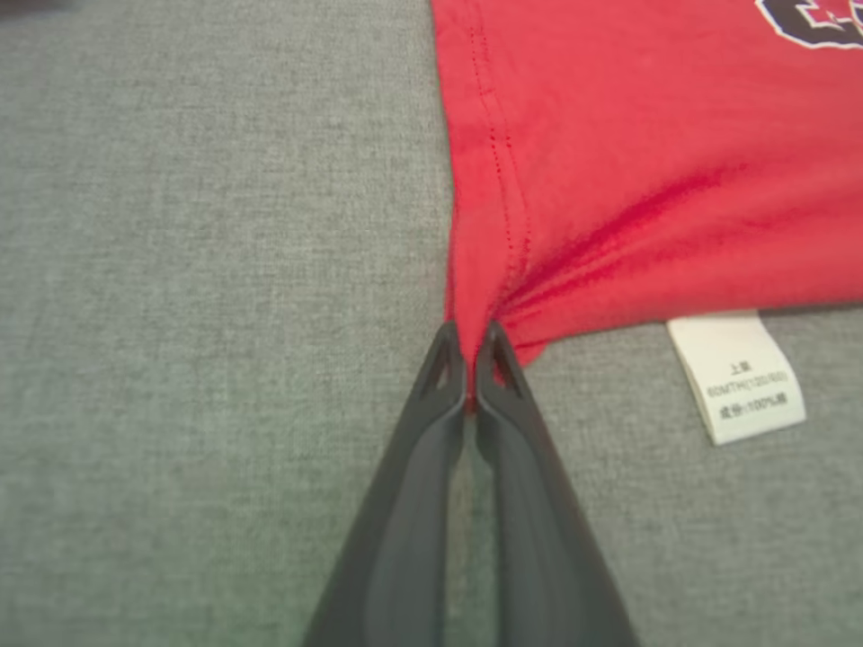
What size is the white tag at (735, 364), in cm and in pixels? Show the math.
Actual size ≈ 2.9 cm
Endpoints: (717, 315), (762, 433)
Size in pixels = √((762 − 717)² + (433 − 315)²) = 126 px
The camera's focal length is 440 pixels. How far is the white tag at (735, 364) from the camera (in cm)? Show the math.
Depth = focal length × actual size ÷ size in pixels = 440 × 2.9 ÷ 126 = 10.1 cm
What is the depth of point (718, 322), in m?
0.108
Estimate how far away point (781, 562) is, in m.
0.088
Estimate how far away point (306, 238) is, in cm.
10.5
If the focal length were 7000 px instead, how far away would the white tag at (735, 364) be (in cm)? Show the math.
Depth = focal length × actual size ÷ size in pixels = 7000 × 2.9 ÷ 126 = 161.1 cm
